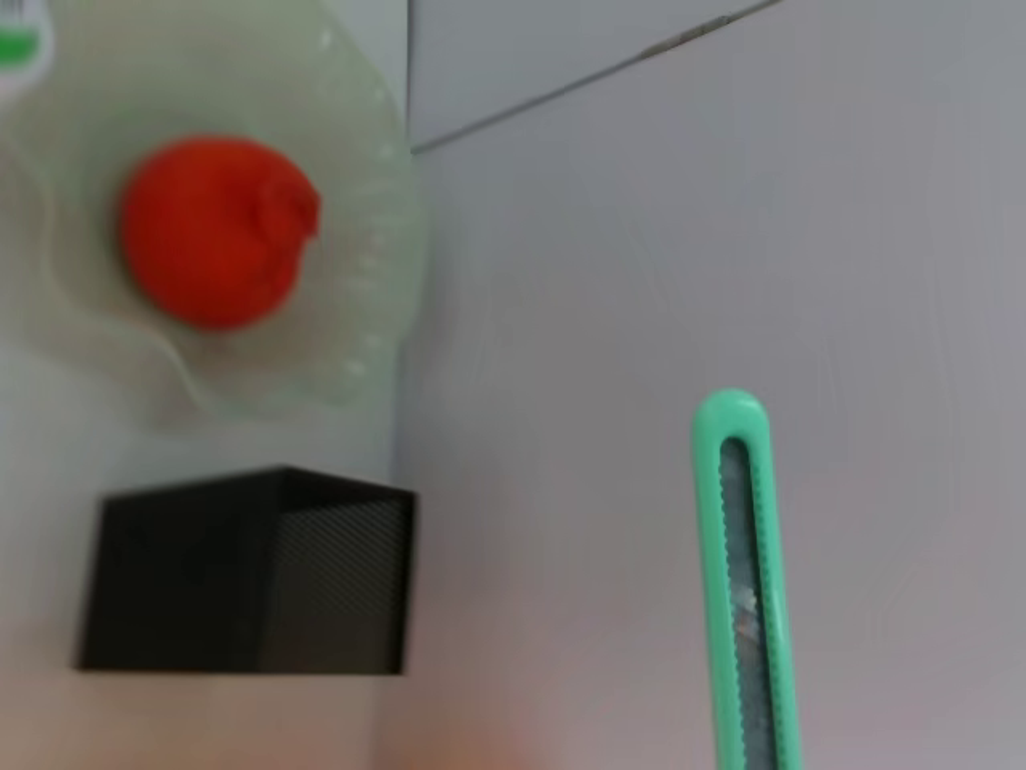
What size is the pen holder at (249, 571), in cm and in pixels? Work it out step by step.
Actual size ≈ 12.4 cm
Opposite edges: (91, 569), (410, 573)
Size in pixels = √((410 - 91)² + (573 - 569)²) = 319 px
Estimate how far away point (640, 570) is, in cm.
43.0
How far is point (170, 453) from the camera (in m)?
0.427
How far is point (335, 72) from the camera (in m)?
0.478
